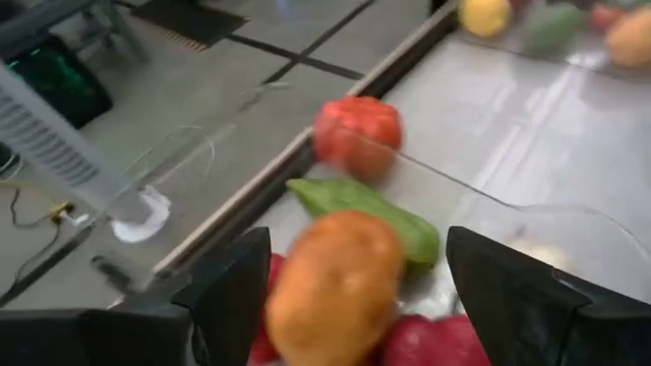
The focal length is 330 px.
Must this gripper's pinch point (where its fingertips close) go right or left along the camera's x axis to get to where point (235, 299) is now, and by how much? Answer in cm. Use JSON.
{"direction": "left", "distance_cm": 3.1}

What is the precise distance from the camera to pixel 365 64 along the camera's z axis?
6.132 ft

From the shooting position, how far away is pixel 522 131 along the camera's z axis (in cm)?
31.8

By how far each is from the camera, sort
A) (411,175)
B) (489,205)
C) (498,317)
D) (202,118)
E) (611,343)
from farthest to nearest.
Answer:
(202,118) > (411,175) > (489,205) > (498,317) > (611,343)

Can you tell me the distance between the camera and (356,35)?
208.3 centimetres

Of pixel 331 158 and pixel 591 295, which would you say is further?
pixel 331 158

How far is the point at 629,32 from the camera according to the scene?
315 millimetres

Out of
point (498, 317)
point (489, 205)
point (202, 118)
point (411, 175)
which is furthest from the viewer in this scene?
point (202, 118)

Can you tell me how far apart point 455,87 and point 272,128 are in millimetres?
1401

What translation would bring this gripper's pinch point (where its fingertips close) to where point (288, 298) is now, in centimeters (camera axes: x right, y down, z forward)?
(-2.9, 3.3, 4.4)

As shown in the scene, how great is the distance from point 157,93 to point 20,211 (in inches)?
39.94

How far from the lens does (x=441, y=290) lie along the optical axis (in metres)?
0.24

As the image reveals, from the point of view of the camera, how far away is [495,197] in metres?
0.28

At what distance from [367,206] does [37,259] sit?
6.555 feet

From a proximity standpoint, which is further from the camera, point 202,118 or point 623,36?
point 202,118

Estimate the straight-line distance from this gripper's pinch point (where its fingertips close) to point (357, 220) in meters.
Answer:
0.08

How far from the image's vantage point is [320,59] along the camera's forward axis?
6.535ft

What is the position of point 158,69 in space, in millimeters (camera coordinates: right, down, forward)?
(-1217, -831, 2331)

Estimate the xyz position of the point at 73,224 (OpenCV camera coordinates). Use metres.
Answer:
(-1.309, 0.195, 1.671)

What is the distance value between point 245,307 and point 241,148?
163.7cm

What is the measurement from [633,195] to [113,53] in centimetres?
328.3

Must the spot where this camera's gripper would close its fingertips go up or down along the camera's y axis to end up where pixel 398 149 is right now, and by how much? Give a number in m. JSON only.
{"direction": "up", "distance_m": 0.051}

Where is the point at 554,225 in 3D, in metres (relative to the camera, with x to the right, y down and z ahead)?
(0.178, 0.031, 0.257)

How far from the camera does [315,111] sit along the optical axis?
170.6 centimetres

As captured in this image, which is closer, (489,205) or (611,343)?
(611,343)

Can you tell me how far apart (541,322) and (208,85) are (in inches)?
88.91

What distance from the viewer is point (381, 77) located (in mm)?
389
